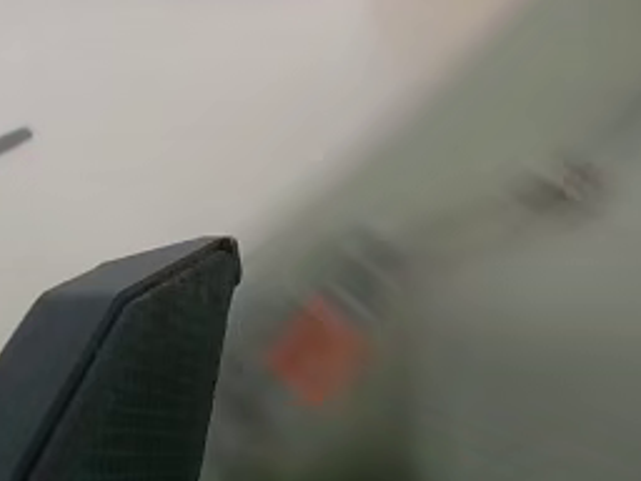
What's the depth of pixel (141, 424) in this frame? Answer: 8.1 centimeters.
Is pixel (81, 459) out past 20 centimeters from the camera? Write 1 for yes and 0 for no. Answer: 0
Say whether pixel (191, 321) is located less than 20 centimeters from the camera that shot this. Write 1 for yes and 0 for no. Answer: 1
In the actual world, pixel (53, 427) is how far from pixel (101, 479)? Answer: Around 0.7 centimeters, point to point.
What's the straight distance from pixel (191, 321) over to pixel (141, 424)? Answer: Around 1.6 centimeters.
